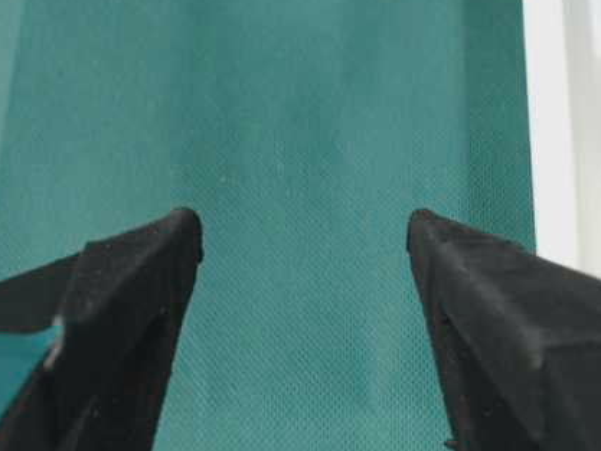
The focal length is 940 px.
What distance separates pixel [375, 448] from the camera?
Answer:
The camera is 24.5 cm from pixel [375, 448].
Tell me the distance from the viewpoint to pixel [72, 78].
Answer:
Looks like 28.4 cm.
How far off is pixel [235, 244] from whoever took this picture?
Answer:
26.5 cm or so.
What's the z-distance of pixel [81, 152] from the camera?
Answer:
Approximately 27.6 cm.
